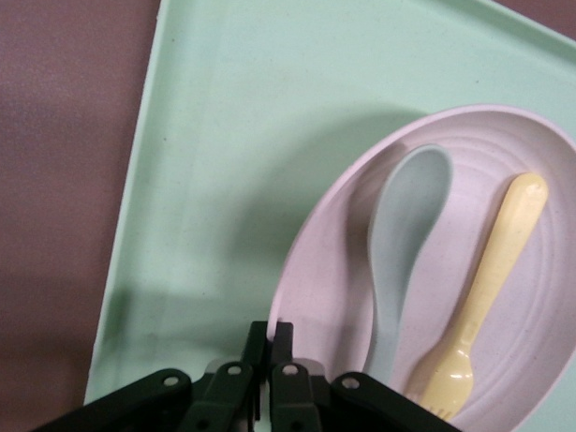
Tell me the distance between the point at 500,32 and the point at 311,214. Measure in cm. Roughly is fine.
15 cm.
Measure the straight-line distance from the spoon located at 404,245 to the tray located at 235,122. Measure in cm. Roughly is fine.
10 cm.
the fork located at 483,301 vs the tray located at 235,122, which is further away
The fork.
